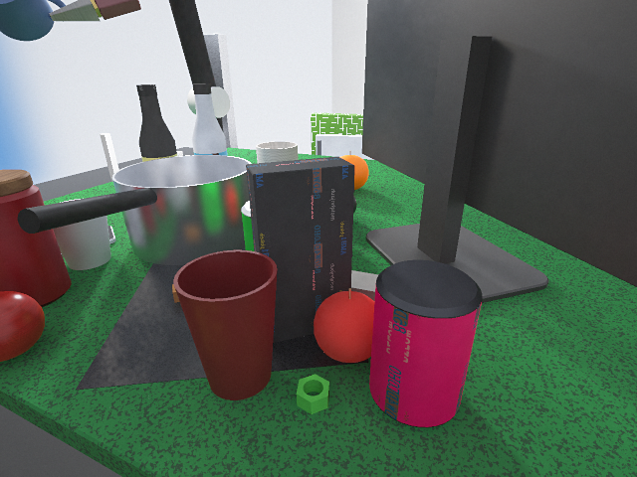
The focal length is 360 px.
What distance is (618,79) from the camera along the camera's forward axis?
0.904 feet

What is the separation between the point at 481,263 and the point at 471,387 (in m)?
0.22

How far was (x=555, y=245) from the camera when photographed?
0.35m

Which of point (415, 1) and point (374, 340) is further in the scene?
point (415, 1)

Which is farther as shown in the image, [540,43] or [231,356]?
[540,43]

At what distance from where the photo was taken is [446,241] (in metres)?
0.48

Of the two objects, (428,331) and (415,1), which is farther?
(415,1)

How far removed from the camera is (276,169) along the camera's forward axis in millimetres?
305

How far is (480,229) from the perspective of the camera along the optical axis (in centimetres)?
62.1

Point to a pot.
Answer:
(168,211)

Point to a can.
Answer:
(422, 341)

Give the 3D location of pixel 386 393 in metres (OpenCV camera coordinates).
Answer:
(0.052, 0.118, 0.277)

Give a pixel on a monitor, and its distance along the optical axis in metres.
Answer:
[508, 129], 0.381 metres

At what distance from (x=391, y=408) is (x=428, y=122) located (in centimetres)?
38.9

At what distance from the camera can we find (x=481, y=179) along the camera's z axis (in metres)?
0.43

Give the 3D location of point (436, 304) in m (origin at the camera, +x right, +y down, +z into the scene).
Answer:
(0.077, 0.043, 0.237)

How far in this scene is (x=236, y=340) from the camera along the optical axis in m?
0.27

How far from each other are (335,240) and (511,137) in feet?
0.71

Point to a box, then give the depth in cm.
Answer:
(304, 234), 32.7 cm

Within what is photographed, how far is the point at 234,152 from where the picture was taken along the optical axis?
48.51 inches

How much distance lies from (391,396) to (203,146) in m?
0.54
